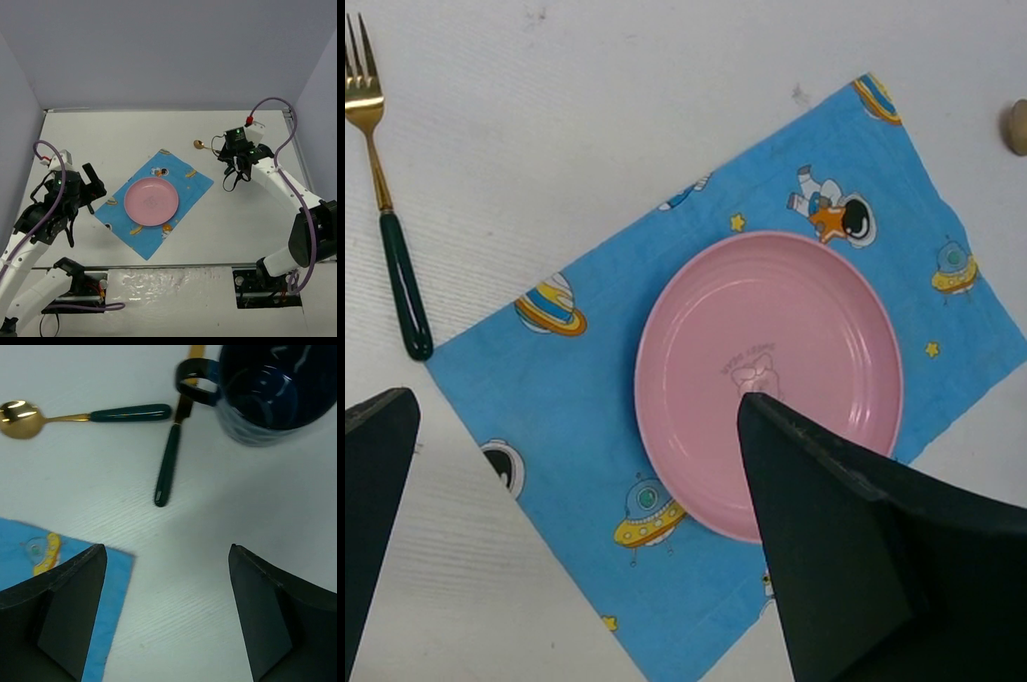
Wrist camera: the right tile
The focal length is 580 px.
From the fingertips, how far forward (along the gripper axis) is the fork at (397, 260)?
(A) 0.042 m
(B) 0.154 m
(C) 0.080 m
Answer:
B
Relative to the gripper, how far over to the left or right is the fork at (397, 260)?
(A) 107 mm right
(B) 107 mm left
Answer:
B
